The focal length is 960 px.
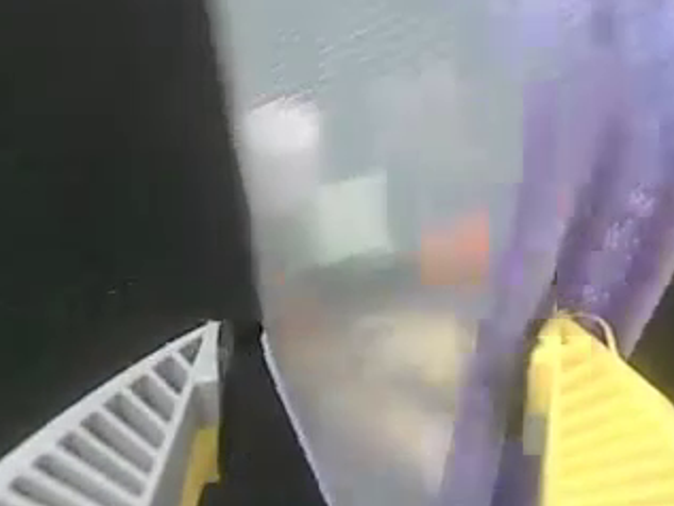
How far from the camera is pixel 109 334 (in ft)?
1.157

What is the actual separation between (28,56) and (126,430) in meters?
0.376

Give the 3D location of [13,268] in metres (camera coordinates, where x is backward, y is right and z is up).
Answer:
(-0.373, -0.124, -0.006)

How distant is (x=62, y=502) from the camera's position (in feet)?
0.321

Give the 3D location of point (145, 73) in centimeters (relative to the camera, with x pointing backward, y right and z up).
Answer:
(-44.5, -8.9, 8.4)

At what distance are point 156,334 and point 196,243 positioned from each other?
5.0 cm

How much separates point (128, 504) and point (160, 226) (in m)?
0.301

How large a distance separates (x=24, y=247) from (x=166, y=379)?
277 millimetres

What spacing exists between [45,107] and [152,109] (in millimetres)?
48

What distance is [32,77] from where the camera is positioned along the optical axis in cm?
44.1

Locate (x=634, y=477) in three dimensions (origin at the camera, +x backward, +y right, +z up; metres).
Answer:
(-0.099, 0.030, -0.023)

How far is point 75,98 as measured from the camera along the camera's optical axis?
0.436 m

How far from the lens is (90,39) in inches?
18.01

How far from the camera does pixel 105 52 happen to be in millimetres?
453

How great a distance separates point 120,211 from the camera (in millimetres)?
398

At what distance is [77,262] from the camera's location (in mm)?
377

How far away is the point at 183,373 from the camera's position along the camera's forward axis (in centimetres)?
12.4
